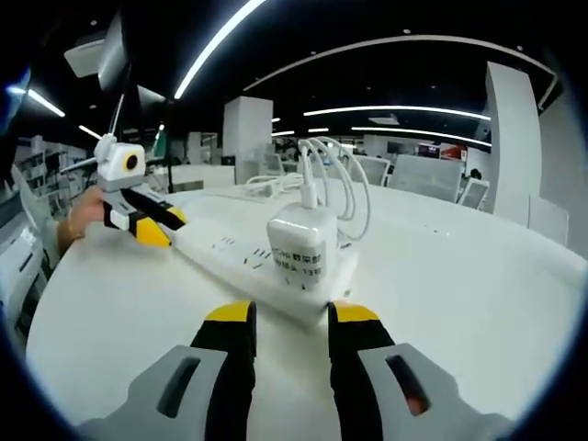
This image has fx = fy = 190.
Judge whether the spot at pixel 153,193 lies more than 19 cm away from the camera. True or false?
true
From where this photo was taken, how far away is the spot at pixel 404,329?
The spot at pixel 404,329 sits about 11.2 cm away.
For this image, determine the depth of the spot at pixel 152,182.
155.9 cm, roughly.
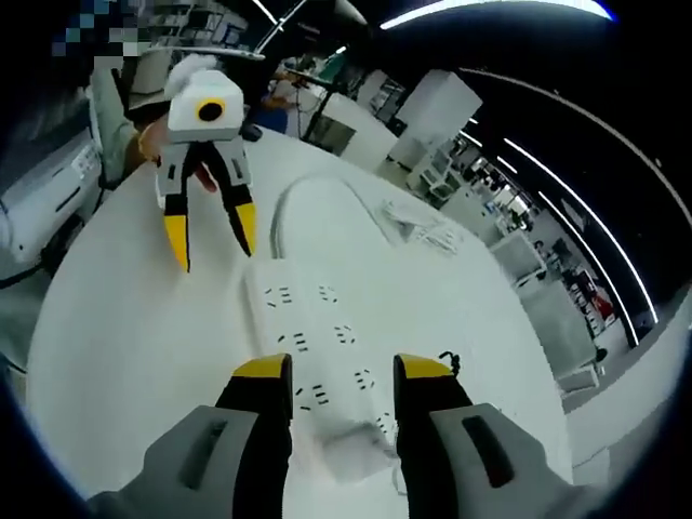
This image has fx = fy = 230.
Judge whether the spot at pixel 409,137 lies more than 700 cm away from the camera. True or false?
false
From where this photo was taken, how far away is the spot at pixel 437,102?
The spot at pixel 437,102 sits about 341.3 cm away.
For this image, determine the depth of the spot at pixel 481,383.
28.8 cm, roughly.
